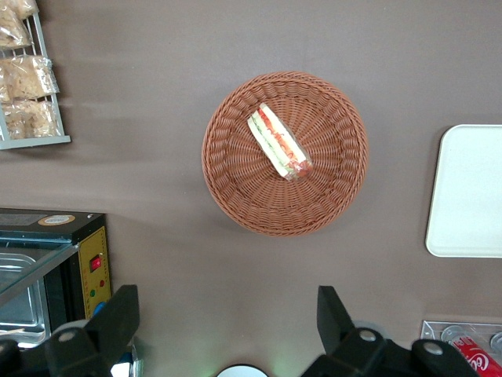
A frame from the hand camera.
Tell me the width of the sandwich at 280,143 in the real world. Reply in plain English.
Around 2.1 in across.

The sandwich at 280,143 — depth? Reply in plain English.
The sandwich at 280,143 sits about 19.3 in away.

